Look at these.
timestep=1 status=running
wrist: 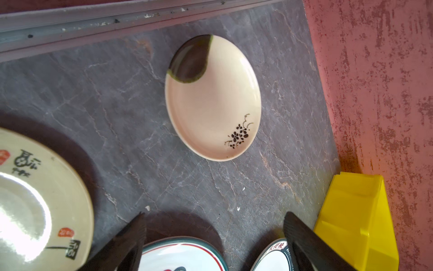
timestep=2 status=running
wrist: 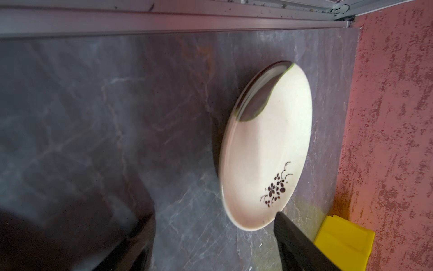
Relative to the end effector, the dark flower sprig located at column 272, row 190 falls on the right.
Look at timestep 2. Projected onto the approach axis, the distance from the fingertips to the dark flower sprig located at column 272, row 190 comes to 7.2 cm.
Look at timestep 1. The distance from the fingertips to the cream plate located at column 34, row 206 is 14.0 cm.
